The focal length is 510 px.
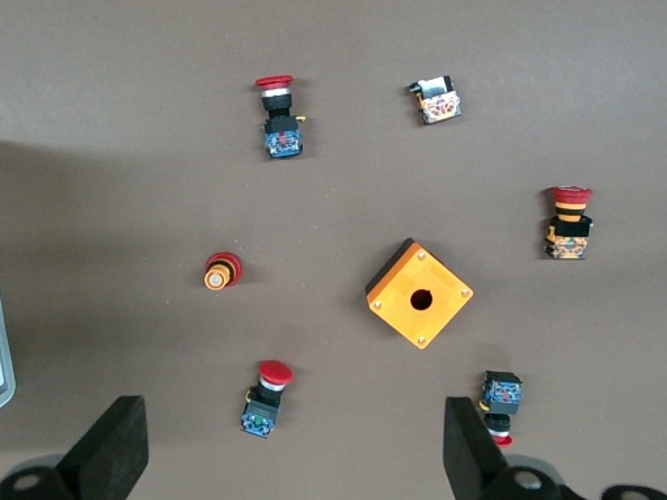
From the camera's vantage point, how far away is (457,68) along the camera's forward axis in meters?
0.510

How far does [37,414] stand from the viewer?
0.578 metres

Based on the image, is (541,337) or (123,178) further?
(541,337)

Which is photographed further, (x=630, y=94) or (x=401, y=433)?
(x=401, y=433)

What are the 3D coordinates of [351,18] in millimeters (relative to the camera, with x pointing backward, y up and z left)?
(-499, 230, -18)

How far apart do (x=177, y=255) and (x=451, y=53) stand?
354mm

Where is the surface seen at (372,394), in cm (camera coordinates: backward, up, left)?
(-58.1, -16.5, -4.5)

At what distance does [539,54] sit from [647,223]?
220 mm

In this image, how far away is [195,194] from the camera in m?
0.531

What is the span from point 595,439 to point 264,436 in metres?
0.389

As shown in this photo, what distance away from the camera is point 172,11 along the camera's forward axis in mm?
495

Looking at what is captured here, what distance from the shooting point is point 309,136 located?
1.711 feet

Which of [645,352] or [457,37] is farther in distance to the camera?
[645,352]

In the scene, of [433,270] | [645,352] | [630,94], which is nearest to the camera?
[433,270]

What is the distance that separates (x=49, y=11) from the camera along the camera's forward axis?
493 mm

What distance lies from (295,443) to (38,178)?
40.2cm

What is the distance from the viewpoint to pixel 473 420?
0.133 meters

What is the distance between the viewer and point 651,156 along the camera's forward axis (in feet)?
1.747

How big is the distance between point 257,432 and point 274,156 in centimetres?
29.9

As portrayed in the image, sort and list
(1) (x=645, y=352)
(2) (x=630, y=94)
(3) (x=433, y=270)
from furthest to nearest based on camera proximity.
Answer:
(1) (x=645, y=352)
(2) (x=630, y=94)
(3) (x=433, y=270)

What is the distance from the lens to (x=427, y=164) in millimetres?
529

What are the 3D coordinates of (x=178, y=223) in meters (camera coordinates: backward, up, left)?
(-0.537, 0.029, 0.163)

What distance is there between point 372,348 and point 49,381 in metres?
0.364
